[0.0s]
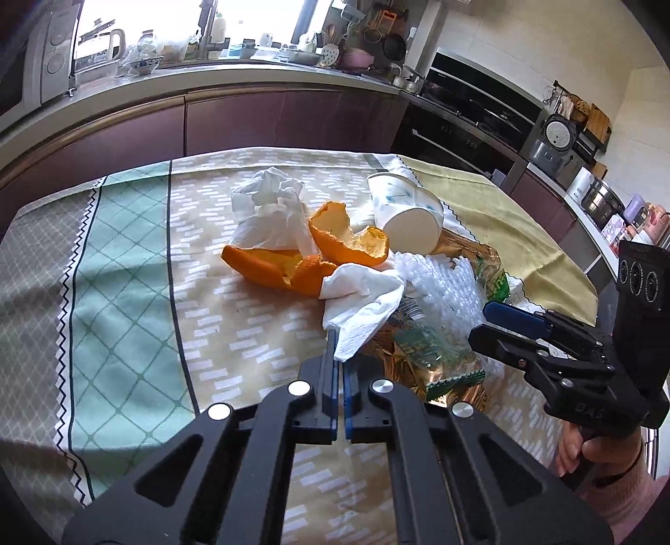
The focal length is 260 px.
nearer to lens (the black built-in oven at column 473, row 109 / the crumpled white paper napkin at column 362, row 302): crumpled white paper napkin
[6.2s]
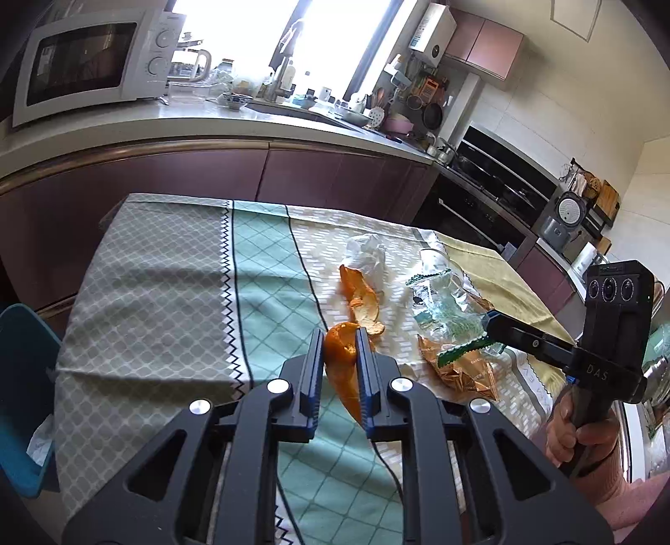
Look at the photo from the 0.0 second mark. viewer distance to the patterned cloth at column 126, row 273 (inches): 5.3
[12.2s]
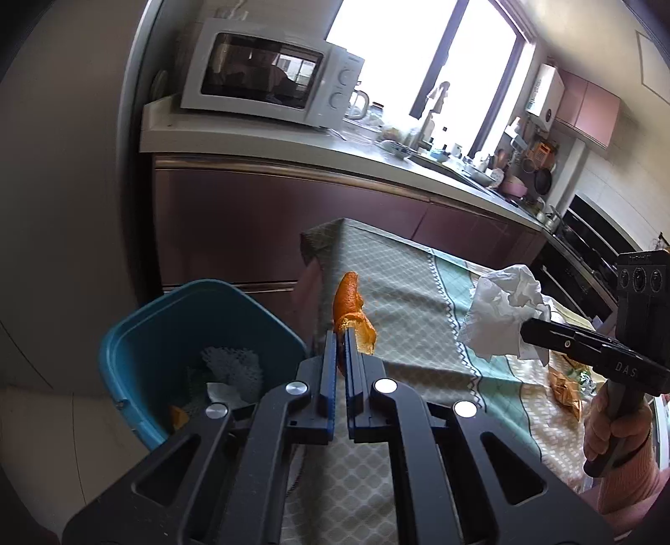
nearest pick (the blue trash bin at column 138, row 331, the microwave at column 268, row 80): blue trash bin
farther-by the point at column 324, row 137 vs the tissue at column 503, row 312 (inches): 16.6
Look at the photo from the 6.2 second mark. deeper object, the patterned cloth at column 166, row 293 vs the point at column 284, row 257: point at column 284, row 257
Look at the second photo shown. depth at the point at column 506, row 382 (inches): 11.0
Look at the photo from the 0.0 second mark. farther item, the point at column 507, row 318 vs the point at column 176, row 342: point at column 507, row 318
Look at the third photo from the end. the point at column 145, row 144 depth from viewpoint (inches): 14.5
